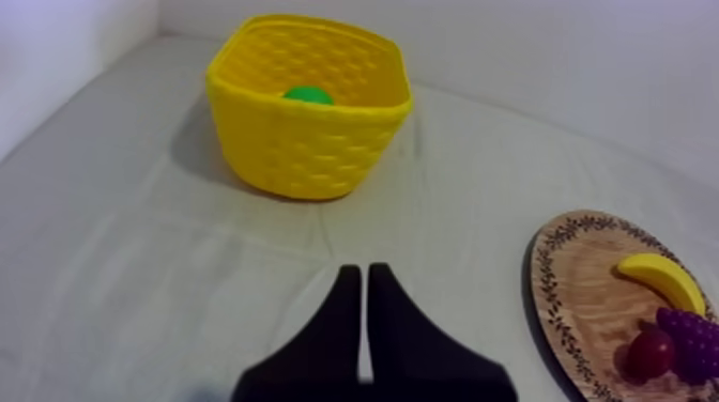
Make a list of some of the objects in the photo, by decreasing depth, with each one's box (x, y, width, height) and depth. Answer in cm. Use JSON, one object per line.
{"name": "green ball", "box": [284, 86, 50, 19], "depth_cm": 43.9}
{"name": "yellow toy banana", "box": [617, 253, 89, 63], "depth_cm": 40.1}
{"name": "round wooden plate", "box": [530, 211, 189, 191], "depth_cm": 37.1}
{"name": "yellow plastic basket", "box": [206, 15, 206, 185], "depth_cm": 35.6}
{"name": "purple toy grapes", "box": [656, 308, 63, 76], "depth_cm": 30.9}
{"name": "red toy fruit", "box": [626, 329, 49, 52], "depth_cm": 29.8}

